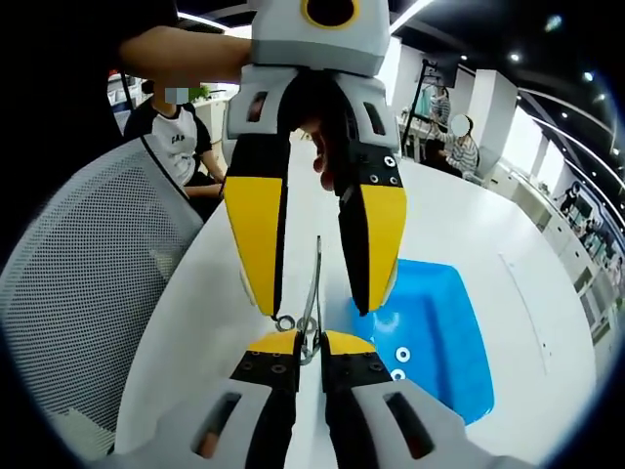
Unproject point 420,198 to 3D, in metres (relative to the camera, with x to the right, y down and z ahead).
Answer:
(0.247, -0.093, 0.429)

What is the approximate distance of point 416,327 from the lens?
0.624 ft

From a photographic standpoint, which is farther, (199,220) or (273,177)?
(199,220)

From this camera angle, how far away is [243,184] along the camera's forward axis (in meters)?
0.068

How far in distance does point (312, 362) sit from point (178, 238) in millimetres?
232

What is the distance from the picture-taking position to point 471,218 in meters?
0.410

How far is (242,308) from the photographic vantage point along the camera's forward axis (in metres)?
0.191

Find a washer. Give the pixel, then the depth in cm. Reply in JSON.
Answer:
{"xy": [284, 322], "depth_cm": 18.6}

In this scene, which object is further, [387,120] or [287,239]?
[287,239]

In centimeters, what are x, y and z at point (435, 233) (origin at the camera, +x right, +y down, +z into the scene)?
(22.3, -1.1, 33.4)

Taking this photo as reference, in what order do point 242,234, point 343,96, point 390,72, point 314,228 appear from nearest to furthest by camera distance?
point 242,234
point 343,96
point 314,228
point 390,72

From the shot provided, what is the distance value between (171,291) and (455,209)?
0.584 metres

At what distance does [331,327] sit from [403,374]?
0.286 feet

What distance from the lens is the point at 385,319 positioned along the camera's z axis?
0.197 meters

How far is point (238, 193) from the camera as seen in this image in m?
0.068

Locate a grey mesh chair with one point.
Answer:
(107, 294)

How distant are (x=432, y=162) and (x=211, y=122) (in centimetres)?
313.7

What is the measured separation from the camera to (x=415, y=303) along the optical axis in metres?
0.214

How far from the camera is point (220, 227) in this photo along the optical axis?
0.908 feet
